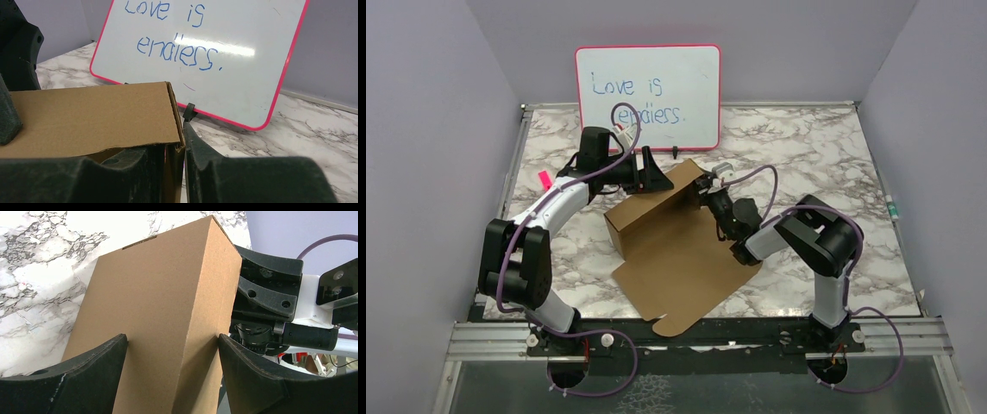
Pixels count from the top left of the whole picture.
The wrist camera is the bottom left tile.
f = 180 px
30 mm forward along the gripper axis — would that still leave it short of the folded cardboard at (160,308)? no
